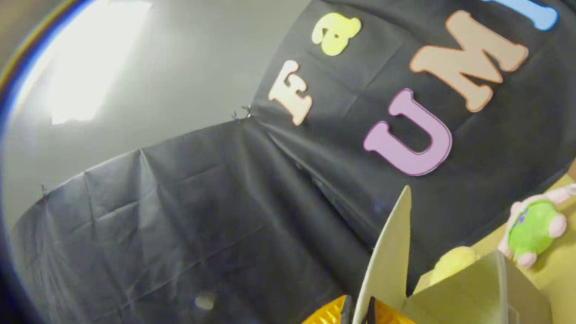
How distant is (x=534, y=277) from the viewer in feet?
0.71

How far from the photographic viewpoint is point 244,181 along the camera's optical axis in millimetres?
1148

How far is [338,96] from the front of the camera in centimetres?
108.5

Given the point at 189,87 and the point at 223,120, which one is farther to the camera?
the point at 223,120

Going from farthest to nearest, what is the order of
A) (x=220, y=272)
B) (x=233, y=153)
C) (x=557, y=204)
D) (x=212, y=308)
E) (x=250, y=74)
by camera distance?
(x=250, y=74)
(x=233, y=153)
(x=220, y=272)
(x=212, y=308)
(x=557, y=204)

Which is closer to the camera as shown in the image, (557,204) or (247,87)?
(557,204)

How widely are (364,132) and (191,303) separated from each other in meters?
1.02

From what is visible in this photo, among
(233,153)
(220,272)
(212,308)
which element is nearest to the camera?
(212,308)

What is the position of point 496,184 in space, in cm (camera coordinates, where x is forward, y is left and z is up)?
(61.7, -72.0, -6.0)

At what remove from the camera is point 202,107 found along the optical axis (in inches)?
60.23

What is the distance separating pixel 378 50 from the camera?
0.89 meters

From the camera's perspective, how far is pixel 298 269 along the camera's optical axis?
0.82 meters

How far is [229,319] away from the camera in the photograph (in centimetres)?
61.7

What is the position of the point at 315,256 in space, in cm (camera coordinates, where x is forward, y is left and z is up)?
(88.8, -9.6, -42.8)

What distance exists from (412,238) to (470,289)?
2.408 ft

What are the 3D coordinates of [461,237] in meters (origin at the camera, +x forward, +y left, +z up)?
(0.732, -0.679, -0.332)

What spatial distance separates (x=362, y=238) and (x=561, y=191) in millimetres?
862

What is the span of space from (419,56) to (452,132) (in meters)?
0.38

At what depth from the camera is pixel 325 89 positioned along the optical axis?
3.723 feet

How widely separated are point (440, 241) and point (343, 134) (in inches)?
27.68

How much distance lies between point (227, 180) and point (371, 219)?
71.4cm

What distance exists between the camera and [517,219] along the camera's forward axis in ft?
1.01

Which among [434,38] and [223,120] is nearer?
[434,38]
